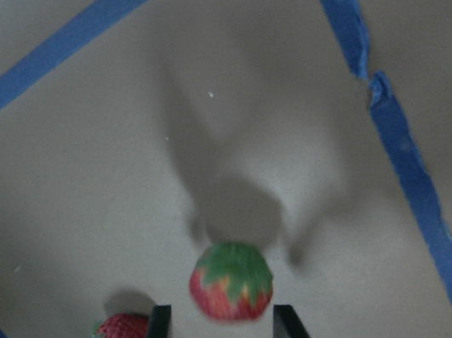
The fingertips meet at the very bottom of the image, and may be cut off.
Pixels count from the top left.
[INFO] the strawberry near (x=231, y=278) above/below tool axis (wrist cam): 0.025 m up
